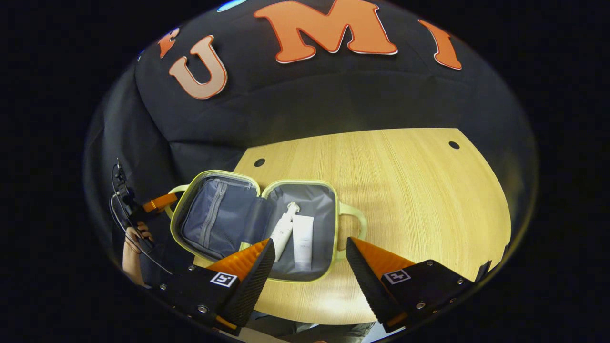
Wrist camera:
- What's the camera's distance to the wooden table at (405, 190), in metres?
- around 0.378 m
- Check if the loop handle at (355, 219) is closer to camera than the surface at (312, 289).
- nope
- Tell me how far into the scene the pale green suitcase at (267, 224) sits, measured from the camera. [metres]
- around 0.386 m
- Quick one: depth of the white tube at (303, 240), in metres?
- around 0.327 m
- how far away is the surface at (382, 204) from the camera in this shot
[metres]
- around 0.376 m
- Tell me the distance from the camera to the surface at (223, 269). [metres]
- around 0.080 m
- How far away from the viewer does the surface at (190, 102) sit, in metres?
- around 0.416 m
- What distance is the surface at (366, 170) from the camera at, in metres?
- around 0.472 m
